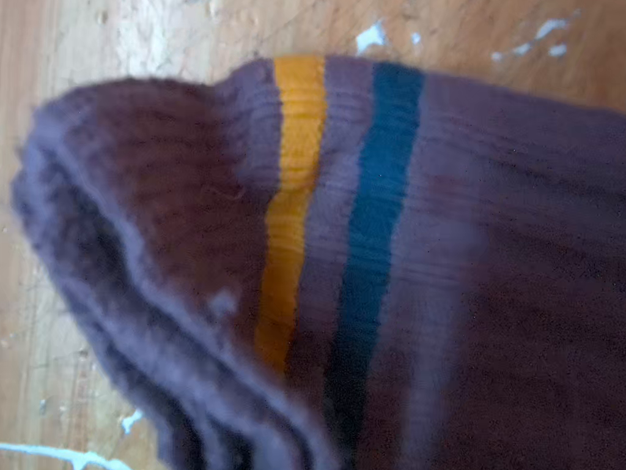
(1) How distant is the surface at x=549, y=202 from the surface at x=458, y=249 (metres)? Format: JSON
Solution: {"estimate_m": 0.018}
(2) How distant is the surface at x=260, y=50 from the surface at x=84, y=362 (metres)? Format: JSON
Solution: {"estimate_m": 0.084}
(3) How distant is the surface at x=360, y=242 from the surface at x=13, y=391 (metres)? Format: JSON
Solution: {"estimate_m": 0.097}
